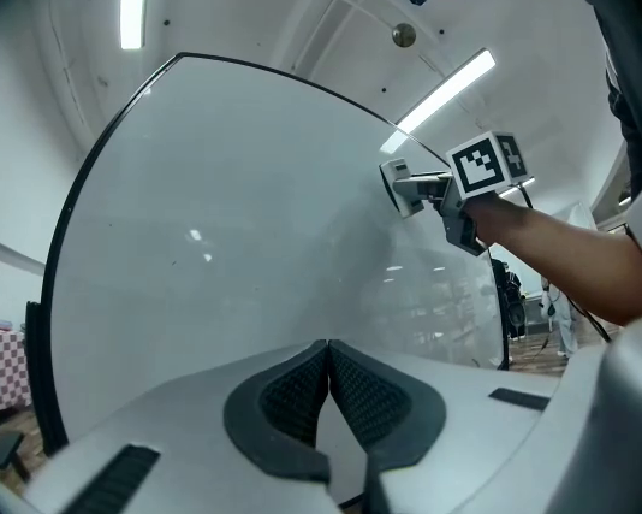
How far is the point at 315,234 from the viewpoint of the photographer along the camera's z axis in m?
0.261

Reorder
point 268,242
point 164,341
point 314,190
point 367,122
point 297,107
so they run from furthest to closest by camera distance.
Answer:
point 367,122
point 297,107
point 314,190
point 268,242
point 164,341

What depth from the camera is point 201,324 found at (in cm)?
16.7

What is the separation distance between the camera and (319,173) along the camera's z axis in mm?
299

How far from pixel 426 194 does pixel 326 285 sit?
214mm

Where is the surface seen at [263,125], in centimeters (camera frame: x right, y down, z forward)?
(-10.4, -23.8, 27.9)

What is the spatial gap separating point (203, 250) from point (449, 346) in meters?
0.497

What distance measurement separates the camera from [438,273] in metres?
0.381

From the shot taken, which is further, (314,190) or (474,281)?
(474,281)

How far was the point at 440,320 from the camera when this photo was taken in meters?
0.342

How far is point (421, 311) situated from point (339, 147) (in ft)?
1.225

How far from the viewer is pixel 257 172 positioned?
248 mm

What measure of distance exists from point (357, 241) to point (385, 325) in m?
0.144

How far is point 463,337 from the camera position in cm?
37.5

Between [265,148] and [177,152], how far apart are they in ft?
0.446

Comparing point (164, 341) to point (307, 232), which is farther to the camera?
point (307, 232)

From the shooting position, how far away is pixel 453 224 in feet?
0.787

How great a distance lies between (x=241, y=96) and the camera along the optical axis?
276mm

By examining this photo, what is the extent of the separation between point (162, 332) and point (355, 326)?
0.237m

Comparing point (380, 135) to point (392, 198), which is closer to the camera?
point (392, 198)

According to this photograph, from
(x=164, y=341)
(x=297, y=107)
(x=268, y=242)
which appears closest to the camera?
(x=164, y=341)

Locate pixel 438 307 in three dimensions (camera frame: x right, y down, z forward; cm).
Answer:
(25.6, 11.1, 34.9)

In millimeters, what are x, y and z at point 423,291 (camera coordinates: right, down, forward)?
(209, 72, 337)
